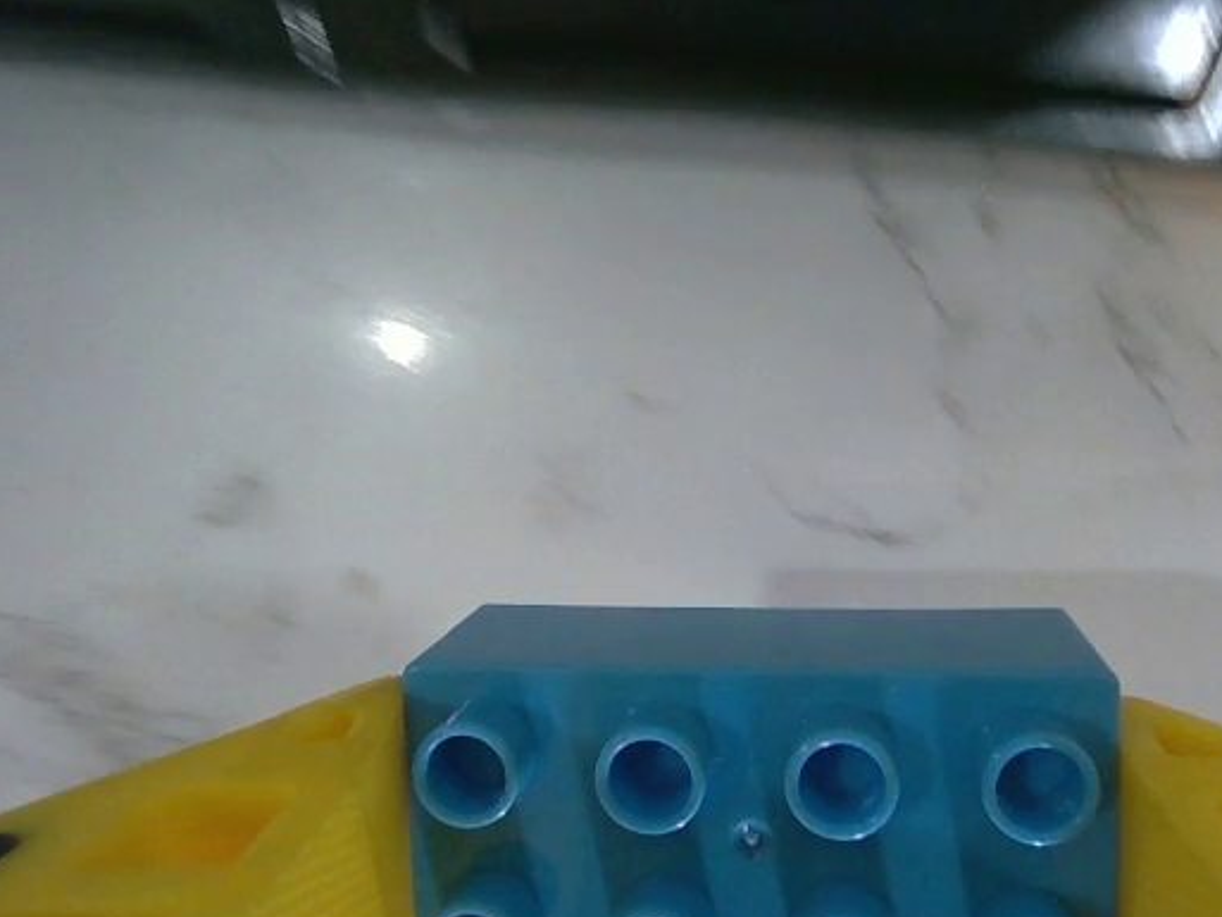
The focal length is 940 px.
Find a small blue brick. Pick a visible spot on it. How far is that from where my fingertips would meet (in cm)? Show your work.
Where the fingertips would meet: at (758, 745), depth ≈ 9.3 cm
Small blue brick: at (639, 780), depth ≈ 8.2 cm
Ahead = object depth − fingertip depth = 8.2 − 9.3 = -1.1 cm
Right of the fingertips ≈ -1.0 cm
Down from the fingertips ≈ -0.1 cm
Straight-line distance = √(ahead² + right² + down²) = √((-1.1)² + (-1.0)² + (-0.1)²) = 1.5 cm
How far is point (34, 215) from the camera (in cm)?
16.3
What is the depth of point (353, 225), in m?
0.154
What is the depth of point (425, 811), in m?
0.083
